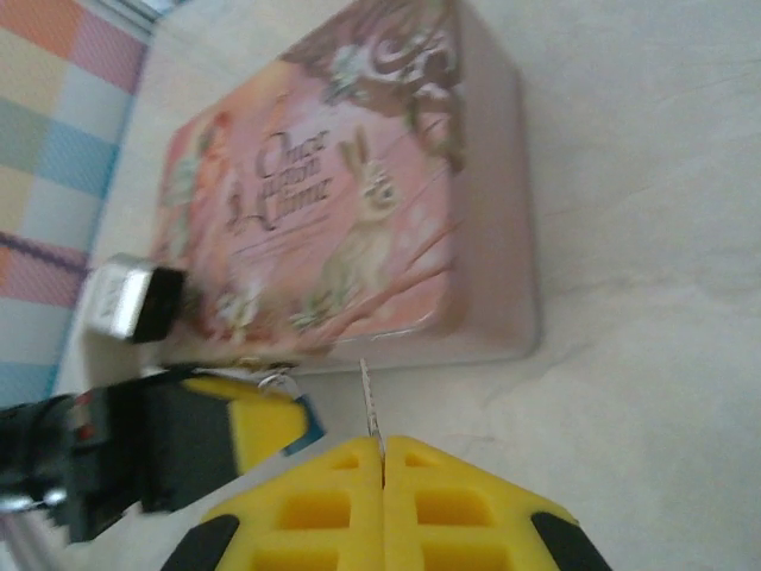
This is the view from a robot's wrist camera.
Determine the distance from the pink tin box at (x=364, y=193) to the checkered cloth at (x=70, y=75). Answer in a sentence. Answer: Measured point to point, the pink tin box at (x=364, y=193) and the checkered cloth at (x=70, y=75) are 70.6 centimeters apart.
